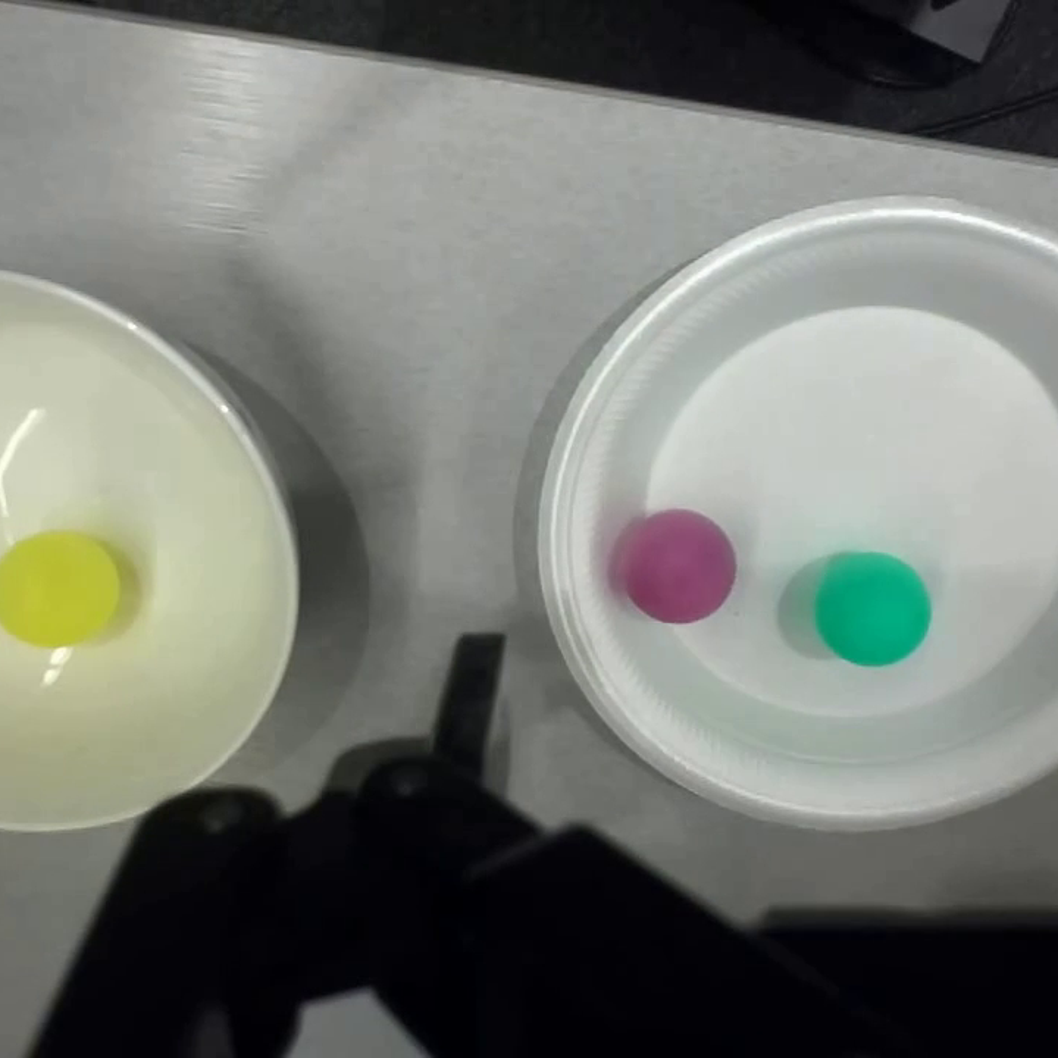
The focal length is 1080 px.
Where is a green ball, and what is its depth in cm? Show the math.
Pixel: (870, 592)
Edges: (814, 609), (930, 609)
Span in the image = 930 − 814 = 116 px
Physical span ≈ 3.9 cm
Depth = focal length × physical span ÷ span in the image = 1080 × 3.9 ÷ 116 = 36.3 cm
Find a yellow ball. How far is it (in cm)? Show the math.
Pixel: (55, 575)
Edges: (55, 532), (55, 647)
Span in the image = 647 − 532 = 115 px
Physical span ≈ 3.9 cm
Depth = focal length × physical span ÷ span in the image = 1080 × 3.9 ÷ 115 = 36.6 cm
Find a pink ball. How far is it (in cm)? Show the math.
Pixel: (675, 556)
Edges: (633, 523), (717, 607)
Span in the image = √((717 − 633)² + (607 − 523)²) = 119 px
Physical span ≈ 4.1 cm
Depth = focal length × physical span ÷ span in the image = 1080 × 4.1 ÷ 119 = 37.2 cm
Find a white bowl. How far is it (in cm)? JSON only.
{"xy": [897, 384], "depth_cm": 37.3}
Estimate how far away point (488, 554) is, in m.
0.40
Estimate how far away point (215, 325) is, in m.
0.37
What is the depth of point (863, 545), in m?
0.39
